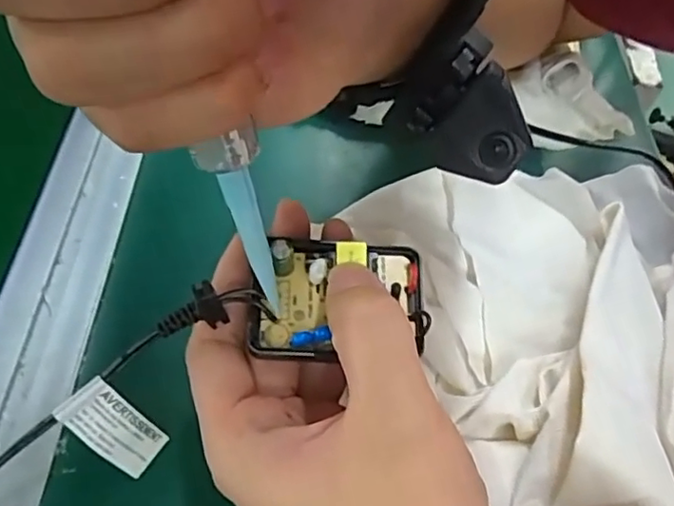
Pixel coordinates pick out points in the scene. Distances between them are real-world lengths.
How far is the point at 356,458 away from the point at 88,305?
0.513ft

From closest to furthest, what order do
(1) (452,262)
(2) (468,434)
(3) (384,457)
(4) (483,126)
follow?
(3) (384,457)
(4) (483,126)
(2) (468,434)
(1) (452,262)

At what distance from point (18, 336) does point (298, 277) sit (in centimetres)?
12.8

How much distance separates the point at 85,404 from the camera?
0.650 ft

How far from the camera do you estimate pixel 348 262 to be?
7.94 inches

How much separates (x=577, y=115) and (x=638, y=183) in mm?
61

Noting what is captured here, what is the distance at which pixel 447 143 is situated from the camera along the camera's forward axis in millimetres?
196

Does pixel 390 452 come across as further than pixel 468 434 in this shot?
No

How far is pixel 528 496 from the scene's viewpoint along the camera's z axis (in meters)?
0.21

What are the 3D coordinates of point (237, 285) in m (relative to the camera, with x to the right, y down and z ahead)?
(-0.034, 0.012, 0.212)

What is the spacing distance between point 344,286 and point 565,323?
0.414ft

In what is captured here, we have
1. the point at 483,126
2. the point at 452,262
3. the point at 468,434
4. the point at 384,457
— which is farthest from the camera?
the point at 452,262

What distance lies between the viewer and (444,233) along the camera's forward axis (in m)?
0.29

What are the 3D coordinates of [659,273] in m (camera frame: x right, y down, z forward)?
(0.145, 0.010, 0.277)

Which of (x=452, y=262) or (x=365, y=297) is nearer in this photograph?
(x=365, y=297)

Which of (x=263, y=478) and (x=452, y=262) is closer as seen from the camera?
(x=263, y=478)

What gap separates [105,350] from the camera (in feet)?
0.85

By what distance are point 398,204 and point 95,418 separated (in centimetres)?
17.0

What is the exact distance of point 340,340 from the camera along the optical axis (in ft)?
0.57

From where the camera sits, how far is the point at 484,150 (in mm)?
194

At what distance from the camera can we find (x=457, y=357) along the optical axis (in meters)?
0.26

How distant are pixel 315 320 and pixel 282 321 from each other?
0.01m

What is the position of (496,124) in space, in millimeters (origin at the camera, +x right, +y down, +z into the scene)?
(49, -38, 192)
